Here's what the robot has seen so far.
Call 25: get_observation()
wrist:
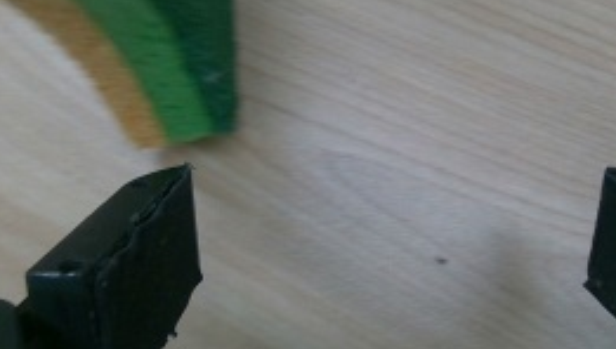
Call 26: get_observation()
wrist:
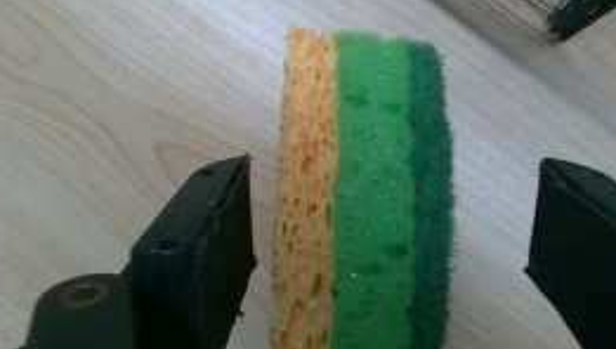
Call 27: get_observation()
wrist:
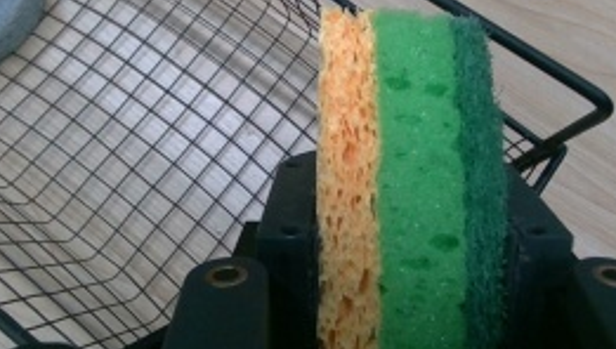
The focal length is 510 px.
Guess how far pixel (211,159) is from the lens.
0.242m
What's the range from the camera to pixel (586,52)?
0.243m
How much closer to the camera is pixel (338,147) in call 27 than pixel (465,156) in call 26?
0.099m
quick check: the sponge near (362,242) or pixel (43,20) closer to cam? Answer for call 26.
the sponge near (362,242)
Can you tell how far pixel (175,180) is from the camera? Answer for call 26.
0.181m
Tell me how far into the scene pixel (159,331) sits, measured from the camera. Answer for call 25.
0.081m
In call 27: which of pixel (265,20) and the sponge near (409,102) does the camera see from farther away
pixel (265,20)
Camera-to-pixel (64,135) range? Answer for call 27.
0.250m
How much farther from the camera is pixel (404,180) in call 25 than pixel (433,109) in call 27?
0.054m
